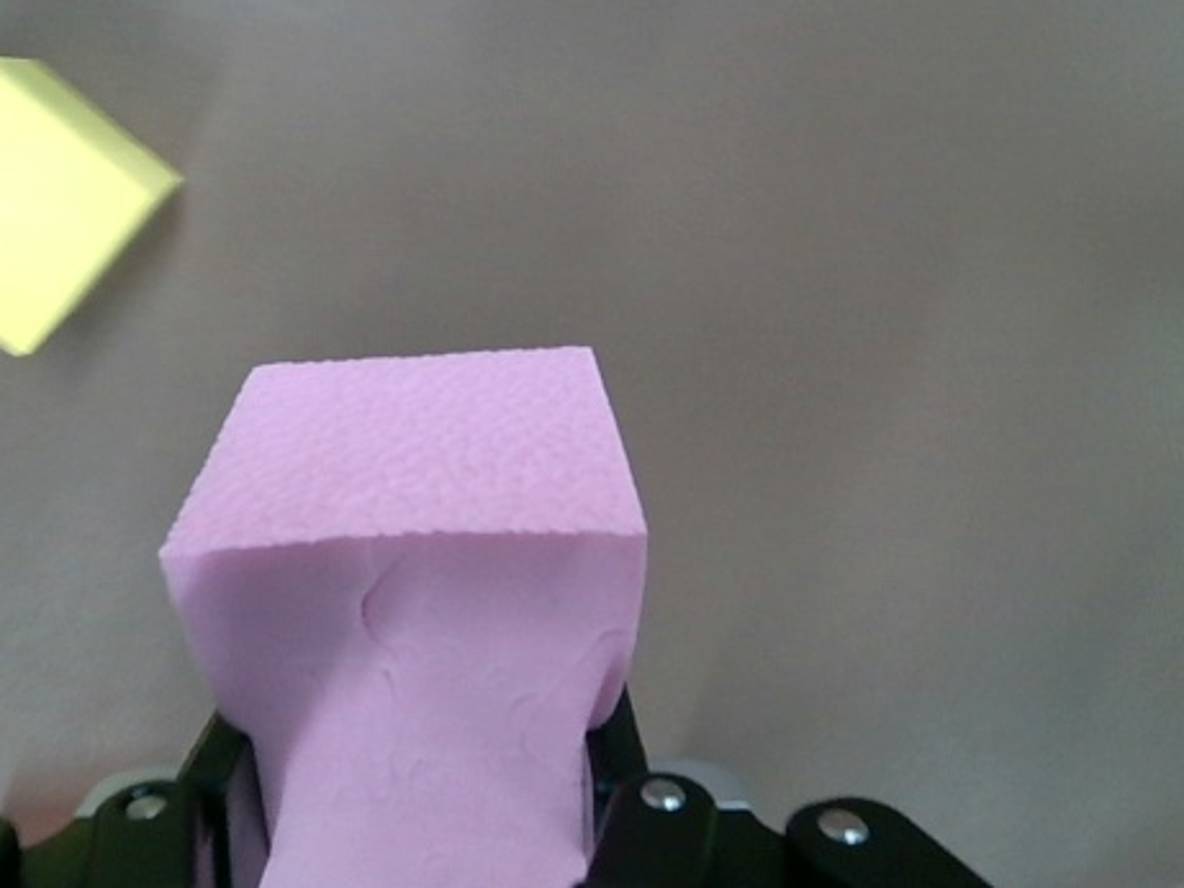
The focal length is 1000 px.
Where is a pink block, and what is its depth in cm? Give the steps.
Position in the image: (404, 555)
Edge pixels: (192, 640), (636, 619)
Span in the image = √((636 − 192)² + (640 − 619)²) = 444 px
Physical span ≈ 5.7 cm
Distance = focal length × physical span ÷ span in the image = 1000 × 5.7 ÷ 444 = 12.8 cm
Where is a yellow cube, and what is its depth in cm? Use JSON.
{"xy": [11, 191], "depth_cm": 27.8}
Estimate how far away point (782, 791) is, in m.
0.46
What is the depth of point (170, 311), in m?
0.35
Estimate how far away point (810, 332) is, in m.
0.40
